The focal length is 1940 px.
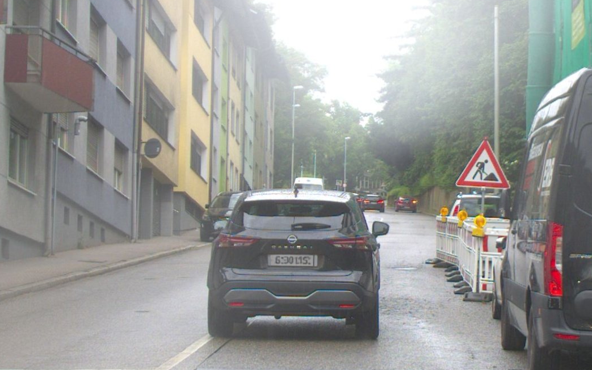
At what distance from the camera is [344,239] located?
64.8 ft

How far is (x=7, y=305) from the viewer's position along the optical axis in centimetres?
2734

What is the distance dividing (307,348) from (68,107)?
22407 millimetres

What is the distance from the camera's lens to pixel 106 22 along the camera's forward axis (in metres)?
49.0

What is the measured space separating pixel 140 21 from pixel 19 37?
59.4ft

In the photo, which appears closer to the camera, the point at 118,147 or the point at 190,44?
the point at 118,147

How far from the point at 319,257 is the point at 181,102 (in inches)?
1837

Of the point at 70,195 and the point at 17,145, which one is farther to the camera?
the point at 70,195

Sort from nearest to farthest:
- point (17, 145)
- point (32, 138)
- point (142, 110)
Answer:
point (17, 145) < point (32, 138) < point (142, 110)

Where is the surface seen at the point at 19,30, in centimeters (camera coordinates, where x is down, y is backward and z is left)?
(-295, -3744, 534)

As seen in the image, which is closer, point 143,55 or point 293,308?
point 293,308

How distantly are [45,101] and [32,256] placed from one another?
3347 mm

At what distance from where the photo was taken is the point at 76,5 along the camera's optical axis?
46.4m

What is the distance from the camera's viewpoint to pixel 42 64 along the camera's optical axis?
37.9m

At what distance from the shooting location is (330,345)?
19684 mm

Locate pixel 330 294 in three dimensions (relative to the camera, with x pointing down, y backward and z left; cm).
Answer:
(110, -1972, -35)

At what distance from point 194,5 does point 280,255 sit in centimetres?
4892

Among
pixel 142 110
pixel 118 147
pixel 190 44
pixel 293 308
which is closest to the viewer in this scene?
pixel 293 308

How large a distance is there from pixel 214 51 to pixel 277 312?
181 feet

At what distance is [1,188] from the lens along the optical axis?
36.1 metres

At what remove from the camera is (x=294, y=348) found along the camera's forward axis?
1955 cm

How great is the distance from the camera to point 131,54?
53.5 m

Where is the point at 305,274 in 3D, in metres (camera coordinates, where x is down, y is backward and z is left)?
(0.91, -19.75, -0.10)
